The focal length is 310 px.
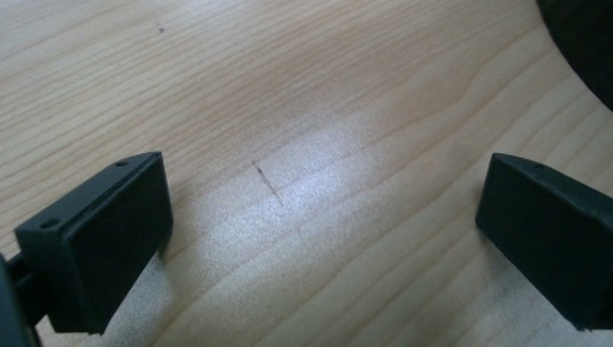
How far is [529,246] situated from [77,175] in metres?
0.128

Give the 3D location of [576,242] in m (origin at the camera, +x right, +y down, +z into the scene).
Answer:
(0.053, 0.013, 0.061)

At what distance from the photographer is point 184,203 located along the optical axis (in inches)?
3.82

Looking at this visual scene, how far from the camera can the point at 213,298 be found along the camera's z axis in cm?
8.8

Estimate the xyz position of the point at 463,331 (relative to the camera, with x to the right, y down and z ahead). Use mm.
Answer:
(44, 44, 86)

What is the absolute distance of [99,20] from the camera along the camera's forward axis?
12.1cm

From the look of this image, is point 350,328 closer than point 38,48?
Yes

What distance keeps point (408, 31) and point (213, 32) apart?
7.6 centimetres

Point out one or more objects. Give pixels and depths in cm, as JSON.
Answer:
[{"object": "bin", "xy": [583, 44], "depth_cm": 11.2}, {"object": "short dark scratch", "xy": [271, 182], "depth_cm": 10.0}]

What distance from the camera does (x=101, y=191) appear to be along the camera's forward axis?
62 mm

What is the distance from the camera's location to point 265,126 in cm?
10.7

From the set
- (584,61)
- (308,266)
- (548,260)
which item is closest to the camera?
(548,260)

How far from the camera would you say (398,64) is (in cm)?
11.7

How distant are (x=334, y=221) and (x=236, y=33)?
3.18 inches

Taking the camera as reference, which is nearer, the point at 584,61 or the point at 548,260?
the point at 548,260

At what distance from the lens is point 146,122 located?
106mm

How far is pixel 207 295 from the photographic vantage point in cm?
8.8

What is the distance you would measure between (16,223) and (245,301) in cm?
7.3
